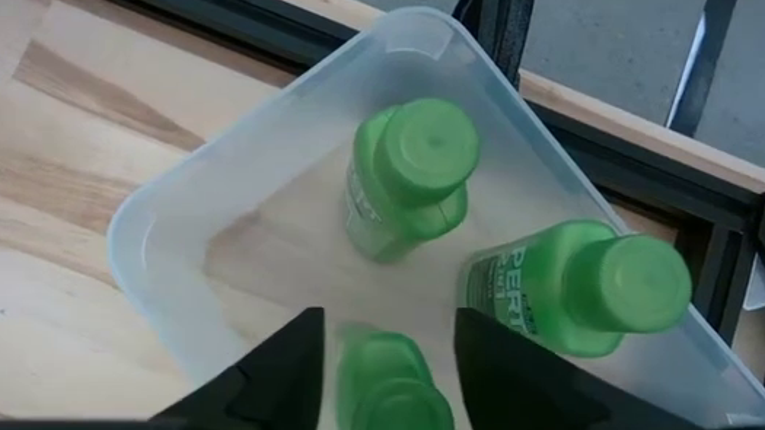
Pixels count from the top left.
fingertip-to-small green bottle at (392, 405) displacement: left 0.1 cm, then down 1.0 cm, then back 1.6 cm
